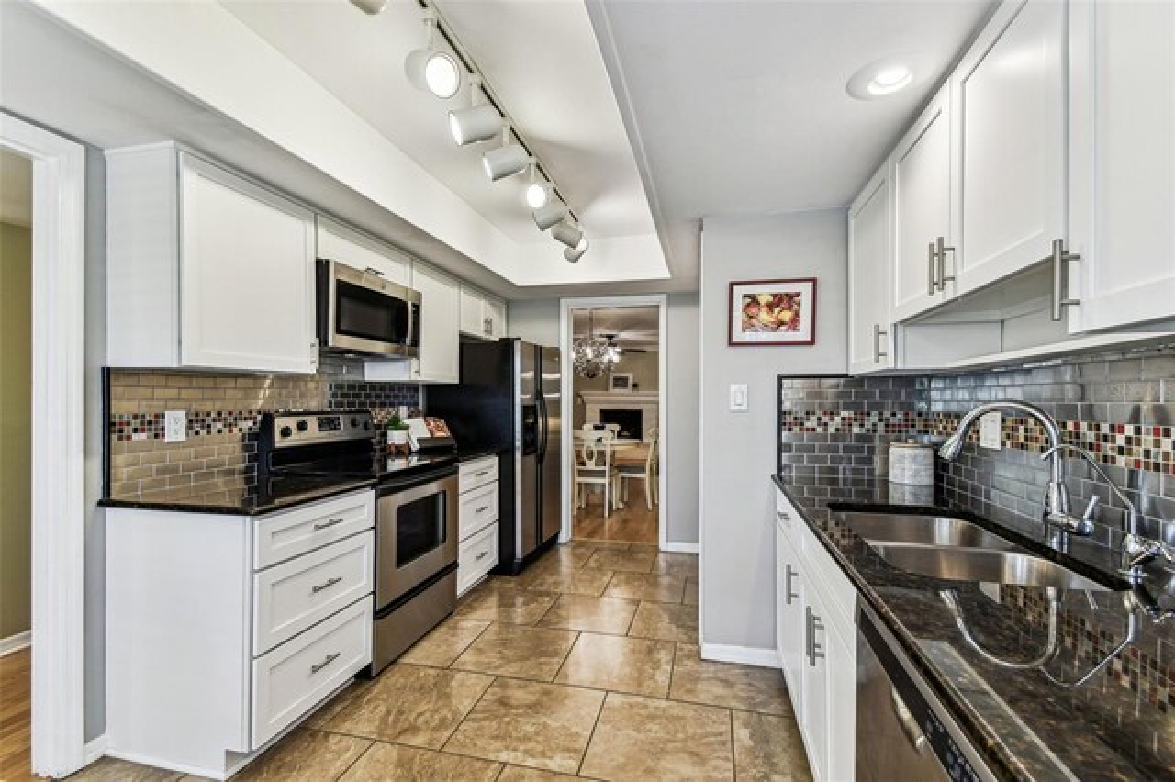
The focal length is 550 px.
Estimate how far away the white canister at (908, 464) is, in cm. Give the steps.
Edges: (887, 464), (935, 464)
Actual size: about 18.9 cm
Size in pixels = 935 - 887 = 48 px
Depth = focal length * actual size / size in pixels = 550 * 18.9 / 48 = 216.6 cm
